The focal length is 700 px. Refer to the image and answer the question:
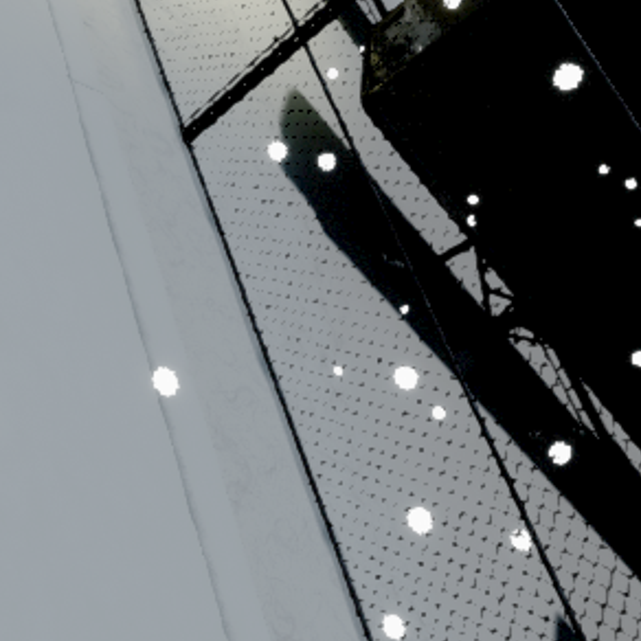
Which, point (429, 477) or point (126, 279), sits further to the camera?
point (429, 477)

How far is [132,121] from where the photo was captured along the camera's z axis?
590 cm

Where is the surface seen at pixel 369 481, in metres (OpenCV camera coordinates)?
(0.38, 1.41, 6.31)

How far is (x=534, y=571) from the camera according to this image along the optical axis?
343 inches

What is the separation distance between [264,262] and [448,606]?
11.7 ft

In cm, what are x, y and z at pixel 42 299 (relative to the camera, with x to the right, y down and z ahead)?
(-162, -12, 386)

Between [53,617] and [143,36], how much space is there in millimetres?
5707

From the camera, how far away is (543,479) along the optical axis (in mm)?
10644

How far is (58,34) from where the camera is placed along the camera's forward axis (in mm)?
5270

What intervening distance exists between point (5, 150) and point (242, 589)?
3065 millimetres

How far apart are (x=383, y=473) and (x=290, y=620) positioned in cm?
241

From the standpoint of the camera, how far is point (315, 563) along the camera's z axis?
5.10 m

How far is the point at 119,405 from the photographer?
13.1 ft

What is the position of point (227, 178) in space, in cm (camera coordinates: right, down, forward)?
(-95, -139, 684)

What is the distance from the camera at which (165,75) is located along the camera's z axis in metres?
6.70

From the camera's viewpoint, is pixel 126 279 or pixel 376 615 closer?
pixel 126 279

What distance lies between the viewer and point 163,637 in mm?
3491

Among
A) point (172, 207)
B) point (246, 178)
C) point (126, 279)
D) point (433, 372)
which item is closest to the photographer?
point (126, 279)

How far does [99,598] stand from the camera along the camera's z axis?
3.28m

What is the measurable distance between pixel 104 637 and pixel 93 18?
17.5 feet

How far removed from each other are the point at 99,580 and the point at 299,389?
9.65 feet

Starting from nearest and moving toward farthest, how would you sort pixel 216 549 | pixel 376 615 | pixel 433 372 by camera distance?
pixel 216 549 < pixel 376 615 < pixel 433 372
